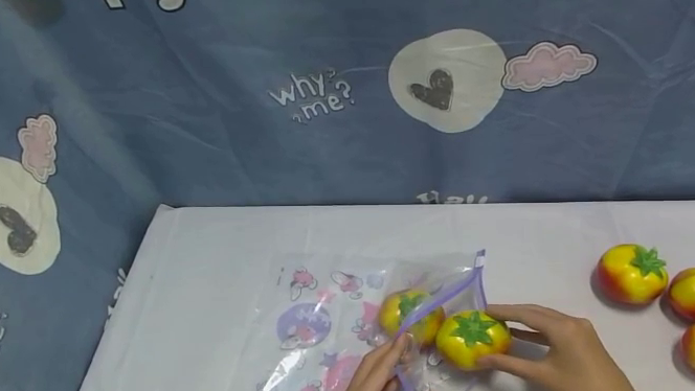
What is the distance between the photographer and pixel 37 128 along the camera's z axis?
23.00 inches

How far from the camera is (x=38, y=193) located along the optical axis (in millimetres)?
551

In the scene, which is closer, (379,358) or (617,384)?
(617,384)

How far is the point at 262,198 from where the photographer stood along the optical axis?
2.341 feet

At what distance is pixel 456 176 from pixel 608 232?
0.664 feet

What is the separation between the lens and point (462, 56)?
50.9 centimetres

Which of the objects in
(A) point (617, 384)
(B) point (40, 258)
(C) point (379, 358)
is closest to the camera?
(A) point (617, 384)

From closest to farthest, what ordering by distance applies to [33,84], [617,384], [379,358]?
[617,384] < [379,358] < [33,84]

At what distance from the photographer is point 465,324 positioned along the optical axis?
0.480m

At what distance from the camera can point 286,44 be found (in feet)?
1.727

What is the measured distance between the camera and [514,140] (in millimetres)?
605

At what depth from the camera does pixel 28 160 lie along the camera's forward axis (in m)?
0.554

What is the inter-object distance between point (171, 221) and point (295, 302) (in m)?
0.253

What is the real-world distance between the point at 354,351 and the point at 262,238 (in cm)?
22.4

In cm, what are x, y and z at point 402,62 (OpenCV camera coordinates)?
(5.6, -14.6, 52.2)

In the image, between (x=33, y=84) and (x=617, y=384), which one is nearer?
(x=617, y=384)

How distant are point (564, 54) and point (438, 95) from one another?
0.431 ft

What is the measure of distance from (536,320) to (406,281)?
0.645ft

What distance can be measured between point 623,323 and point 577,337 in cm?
16.7

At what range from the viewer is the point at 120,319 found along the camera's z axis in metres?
0.637

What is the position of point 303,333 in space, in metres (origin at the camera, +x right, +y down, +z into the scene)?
(-0.052, 0.181, 0.584)

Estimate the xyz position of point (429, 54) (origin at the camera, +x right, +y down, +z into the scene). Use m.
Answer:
(0.080, -0.148, 0.502)
